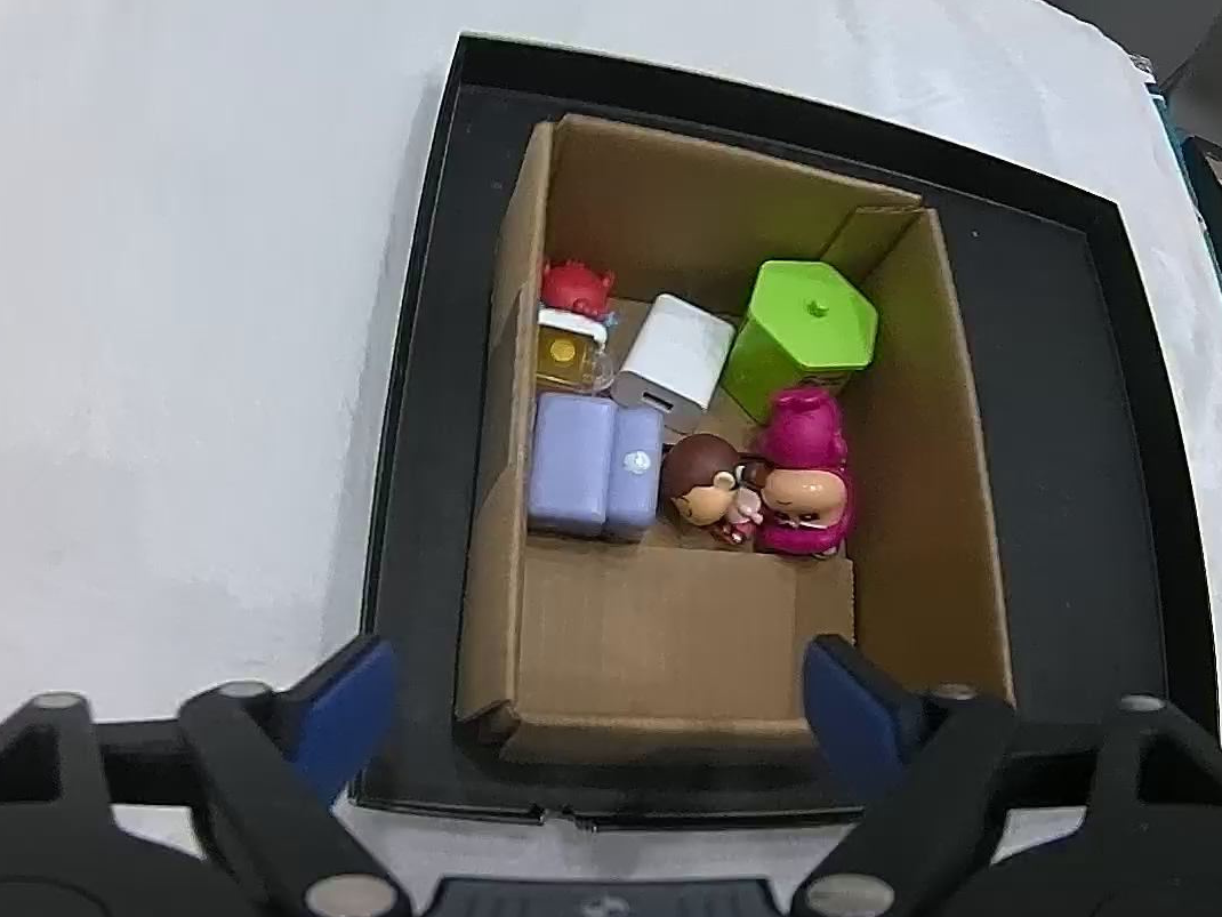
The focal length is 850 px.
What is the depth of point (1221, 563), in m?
0.414
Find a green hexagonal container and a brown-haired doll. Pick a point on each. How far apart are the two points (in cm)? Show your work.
Green hexagonal container: pixel (811, 331), depth ≈ 31.9 cm
Brown-haired doll: pixel (708, 480), depth ≈ 30.9 cm
Offset across the image ≈ 7.0 cm
Depth offset = 31.9 - 30.9 = 1.0 cm
Straight-line distance = sqrt(offset across the image^2 + depth offset^2) = sqrt(7.0^2 + 1.0^2) = 7.1 cm
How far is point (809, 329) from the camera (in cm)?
31.9
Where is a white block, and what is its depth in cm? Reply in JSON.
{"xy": [674, 366], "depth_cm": 33.0}
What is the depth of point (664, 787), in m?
0.289
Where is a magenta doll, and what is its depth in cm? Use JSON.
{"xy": [805, 474], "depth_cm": 31.1}
